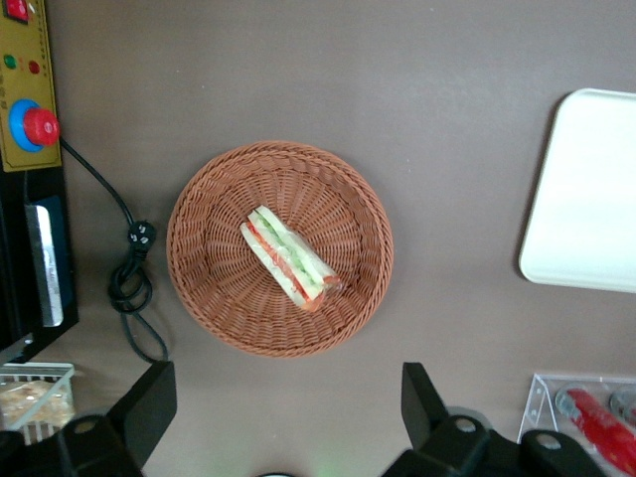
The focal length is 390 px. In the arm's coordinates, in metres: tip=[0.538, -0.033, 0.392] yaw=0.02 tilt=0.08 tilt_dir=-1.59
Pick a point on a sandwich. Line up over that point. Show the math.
Sandwich: at (292, 262)
Where the gripper would land: (310, 215)
Gap right in the picture ≈ -0.021 m
Gap up in the picture ≈ -0.041 m
Picture right, in the arm's axes = (cos(yaw), sin(yaw)) = (cos(0.02), sin(0.02)) = (1.000, 0.020)
Picture up, in the arm's axes = (-sin(yaw), cos(yaw)) = (-0.020, 1.000)
Move = gap right · picture right + gap up · picture up = -0.021 · (1.000, 0.020) + (-0.041) · (-0.020, 1.000) = (-0.020, -0.041) m
Target = tip + move = (0.538, -0.033) + (-0.020, -0.041) = (0.518, -0.074) m
Distance to move = √((-0.020)² + (-0.041)²) = 0.046 m
Lined up already (within 0.02 m)? 0.046 ≥ 0.02, so no
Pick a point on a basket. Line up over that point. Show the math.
Basket: at (310, 188)
Where the gripper would land: (310, 215)
Gap right in the picture ≈ 0.000 m
Gap up in the picture ≈ 0.037 m
Picture right, in the arm's axes = (cos(yaw), sin(yaw)) = (cos(0.02), sin(0.02)) = (1.000, 0.020)
Picture up, in the arm's axes = (-sin(yaw), cos(yaw)) = (-0.020, 1.000)
Move = gap right · picture right + gap up · picture up = 0.000 · (1.000, 0.020) + 0.037 · (-0.020, 1.000) = (-0.001, 0.037) m
Target = tip + move = (0.538, -0.033) + (-0.001, 0.037) = (0.537, 0.004) m
Distance to move = √((-0.001)² + 0.037²) = 0.037 m
Lined up already (within 0.02 m)? 0.037 ≥ 0.02, so no
